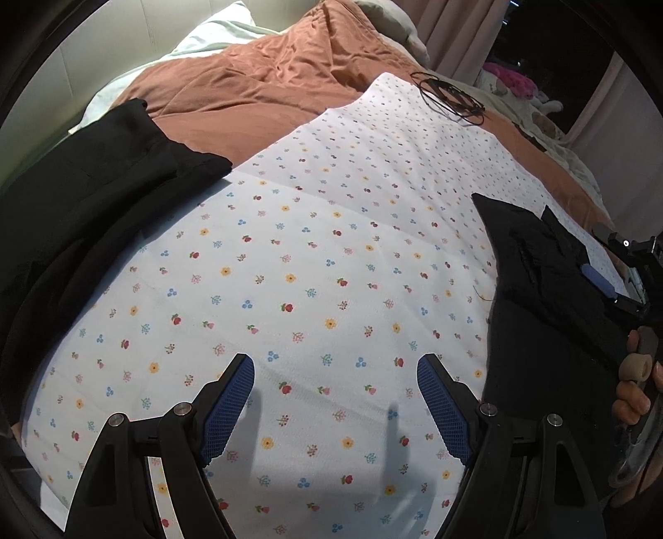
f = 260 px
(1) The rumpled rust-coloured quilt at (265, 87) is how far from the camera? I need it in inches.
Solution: 12.9 in.
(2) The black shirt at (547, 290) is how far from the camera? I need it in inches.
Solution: 9.0 in.
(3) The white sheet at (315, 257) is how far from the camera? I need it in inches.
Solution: 7.3 in.
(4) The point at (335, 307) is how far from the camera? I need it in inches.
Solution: 6.5 in.
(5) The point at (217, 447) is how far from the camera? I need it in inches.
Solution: 2.5 in.
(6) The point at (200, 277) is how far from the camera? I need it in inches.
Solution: 6.1 in.
